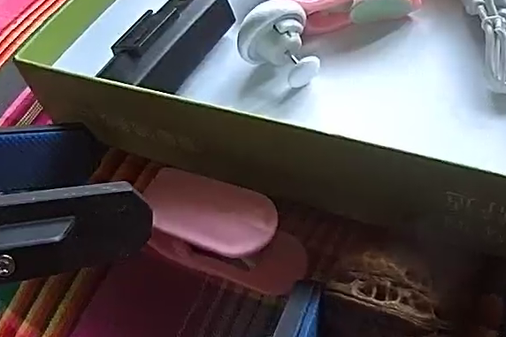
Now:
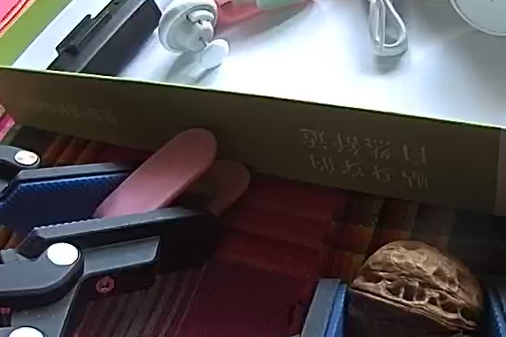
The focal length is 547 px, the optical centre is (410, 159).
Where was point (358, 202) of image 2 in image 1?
[493, 269]
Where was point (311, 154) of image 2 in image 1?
[448, 217]
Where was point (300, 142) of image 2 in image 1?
[438, 204]
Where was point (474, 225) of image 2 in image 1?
out of view
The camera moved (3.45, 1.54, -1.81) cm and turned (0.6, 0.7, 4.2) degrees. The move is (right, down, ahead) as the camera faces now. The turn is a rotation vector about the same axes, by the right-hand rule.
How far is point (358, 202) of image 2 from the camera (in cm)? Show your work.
In image 1: (493, 269)
Lens distortion: small
With the camera's turn undone = (493, 269) rotated by (-0.6, -0.7, -4.2) degrees = (494, 269)
Parallax in x = 494 - 358 = 136 px
Pixels from centre = 494 - 410 = 84 px
Depth = (focal length * move right - pixels from centre * move ahead) / parallax = (547 * 3.45 - 84 * (-1.81)) / 136 = (1887.15 - (-152.04)) / 136 = 2039.19 / 136 = 15.0 cm
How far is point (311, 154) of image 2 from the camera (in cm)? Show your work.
In image 1: (448, 217)
Lens distortion: small
With the camera's turn undone = (448, 217) rotated by (-0.6, -0.7, -4.2) degrees = (446, 220)
Parallax in x = 446 - 311 = 135 px
Pixels from centre = 446 - 410 = 36 px
Depth = (focal length * move right - pixels from centre * move ahead) / parallax = (547 * 3.45 - 36 * (-1.81)) / 135 = (1887.15 - (-65.16)) / 135 = 1952.31 / 135 = 14.5 cm
